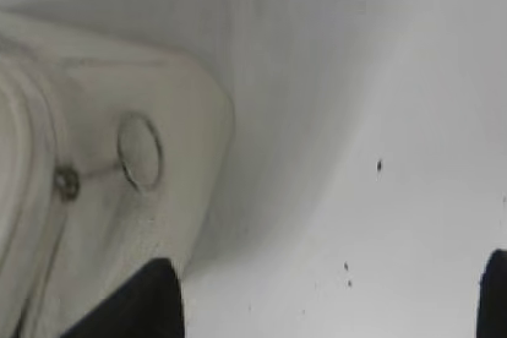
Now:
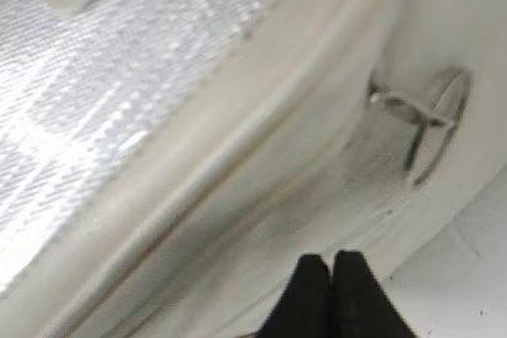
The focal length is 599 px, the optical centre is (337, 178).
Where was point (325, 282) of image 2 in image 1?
on the gripper
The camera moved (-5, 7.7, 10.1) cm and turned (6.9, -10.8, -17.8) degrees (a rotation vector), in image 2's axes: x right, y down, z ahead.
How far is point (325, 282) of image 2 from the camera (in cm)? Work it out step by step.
In image 1: it moves with the camera, so can't triangulate
Depth ≈ 10.4 cm
